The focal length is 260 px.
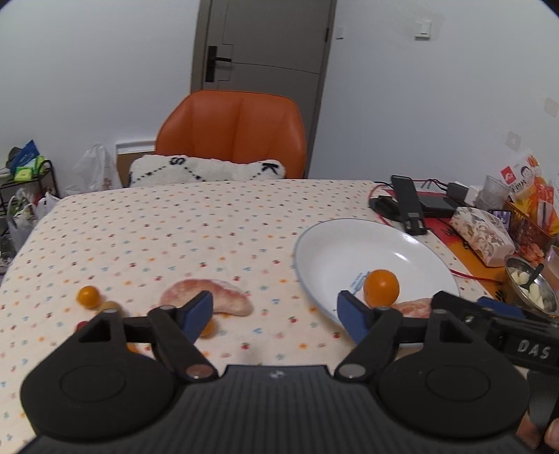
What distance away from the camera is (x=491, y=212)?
1.407ft

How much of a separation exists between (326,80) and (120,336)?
1.859m

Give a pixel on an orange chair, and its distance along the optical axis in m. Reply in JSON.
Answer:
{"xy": [232, 134], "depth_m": 0.779}

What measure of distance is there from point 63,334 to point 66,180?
1740mm

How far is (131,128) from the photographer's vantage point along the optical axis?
134.5cm

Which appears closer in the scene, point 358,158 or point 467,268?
point 467,268

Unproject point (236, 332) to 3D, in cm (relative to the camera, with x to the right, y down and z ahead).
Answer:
(-3.7, 9.2, 22.5)

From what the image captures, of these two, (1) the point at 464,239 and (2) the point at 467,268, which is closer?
(2) the point at 467,268

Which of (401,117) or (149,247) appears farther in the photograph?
(401,117)

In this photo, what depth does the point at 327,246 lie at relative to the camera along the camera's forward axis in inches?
12.64

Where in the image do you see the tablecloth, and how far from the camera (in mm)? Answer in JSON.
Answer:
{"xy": [157, 238], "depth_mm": 325}

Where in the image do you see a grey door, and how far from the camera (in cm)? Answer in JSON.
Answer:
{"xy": [266, 42], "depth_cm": 129.7}

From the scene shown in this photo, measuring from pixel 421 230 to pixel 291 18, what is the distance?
1598 millimetres

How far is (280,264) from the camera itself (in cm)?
31.2

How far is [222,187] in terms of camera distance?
0.474 m

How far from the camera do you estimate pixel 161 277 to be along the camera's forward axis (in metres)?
0.266

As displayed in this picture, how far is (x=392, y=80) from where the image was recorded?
1.008 m

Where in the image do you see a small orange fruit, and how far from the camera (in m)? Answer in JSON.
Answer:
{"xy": [88, 296], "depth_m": 0.205}

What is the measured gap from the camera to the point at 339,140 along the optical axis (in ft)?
4.965

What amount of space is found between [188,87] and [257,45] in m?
0.503

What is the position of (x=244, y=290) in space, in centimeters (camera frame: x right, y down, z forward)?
(-3.4, 6.1, 27.1)
